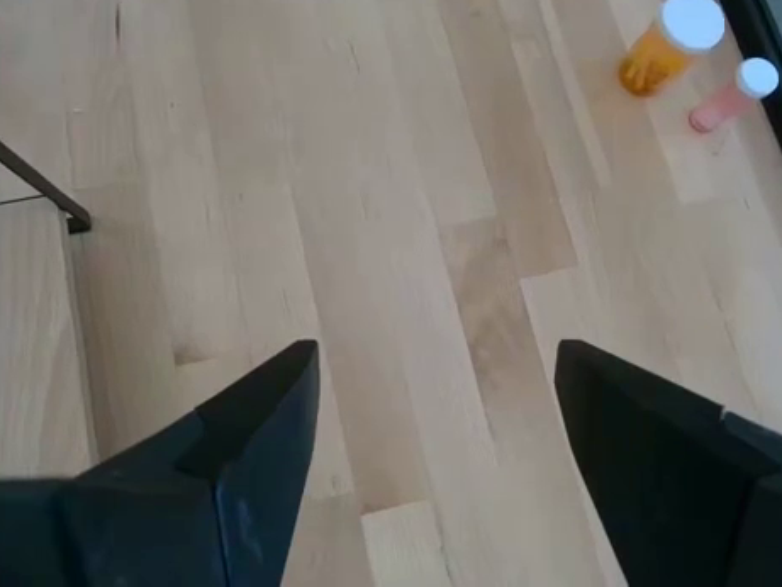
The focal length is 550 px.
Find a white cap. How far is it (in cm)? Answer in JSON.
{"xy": [692, 16], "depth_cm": 37.0}
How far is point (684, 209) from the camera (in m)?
0.411
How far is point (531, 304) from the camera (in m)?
0.382
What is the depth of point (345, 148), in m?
0.393
